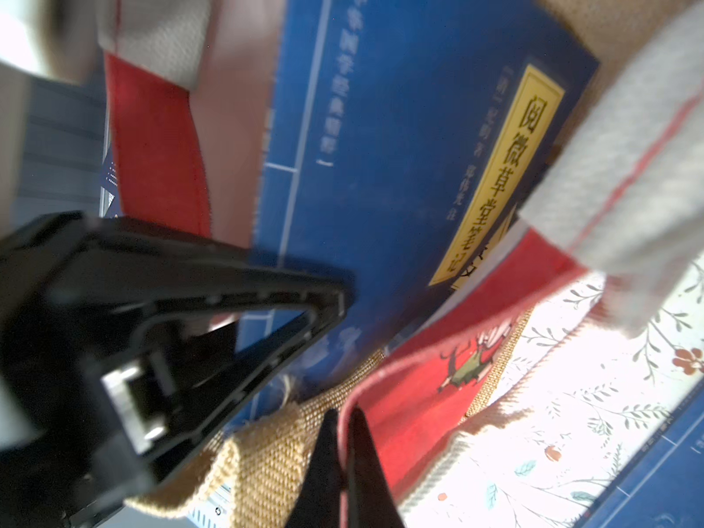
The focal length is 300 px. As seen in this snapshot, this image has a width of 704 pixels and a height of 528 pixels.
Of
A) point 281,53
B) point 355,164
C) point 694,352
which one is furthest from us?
point 694,352

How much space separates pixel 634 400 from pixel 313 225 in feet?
0.948

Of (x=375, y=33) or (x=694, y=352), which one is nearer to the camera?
(x=375, y=33)

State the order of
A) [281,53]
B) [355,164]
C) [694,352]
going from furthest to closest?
[694,352] → [355,164] → [281,53]

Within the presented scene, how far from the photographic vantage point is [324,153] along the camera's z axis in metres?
0.076

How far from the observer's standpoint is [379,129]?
0.079 meters

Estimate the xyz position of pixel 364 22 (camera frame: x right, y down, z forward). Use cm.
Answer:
(0.3, -5.0, 6.4)

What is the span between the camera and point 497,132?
4.00 inches

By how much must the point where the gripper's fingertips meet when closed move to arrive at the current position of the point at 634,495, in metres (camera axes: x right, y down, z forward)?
(0.212, 0.113, 0.131)

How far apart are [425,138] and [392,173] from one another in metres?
0.013

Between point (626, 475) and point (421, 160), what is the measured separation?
0.981 feet

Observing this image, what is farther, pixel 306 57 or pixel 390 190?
pixel 390 190

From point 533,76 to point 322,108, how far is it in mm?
76

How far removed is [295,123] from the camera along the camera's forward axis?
0.226 feet

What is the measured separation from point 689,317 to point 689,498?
0.387ft

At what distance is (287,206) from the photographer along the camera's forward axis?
8.1 centimetres

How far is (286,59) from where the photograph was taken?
0.201ft

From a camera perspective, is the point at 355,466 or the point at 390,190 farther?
the point at 390,190

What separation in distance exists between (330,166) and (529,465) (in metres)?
0.304

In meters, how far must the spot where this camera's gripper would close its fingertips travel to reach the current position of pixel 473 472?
0.251

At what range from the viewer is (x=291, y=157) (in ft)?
0.241

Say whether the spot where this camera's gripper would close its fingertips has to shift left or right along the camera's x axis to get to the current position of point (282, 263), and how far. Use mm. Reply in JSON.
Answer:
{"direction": "left", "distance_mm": 21}

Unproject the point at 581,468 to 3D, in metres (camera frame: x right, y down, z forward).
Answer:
(0.186, 0.155, 0.245)

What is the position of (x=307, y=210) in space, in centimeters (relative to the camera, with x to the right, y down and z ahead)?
(-1.3, -1.4, 8.4)

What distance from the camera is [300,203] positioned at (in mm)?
82

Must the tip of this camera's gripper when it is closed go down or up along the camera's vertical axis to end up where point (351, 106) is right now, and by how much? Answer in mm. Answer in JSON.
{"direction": "up", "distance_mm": 85}

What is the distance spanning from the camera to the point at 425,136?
86mm
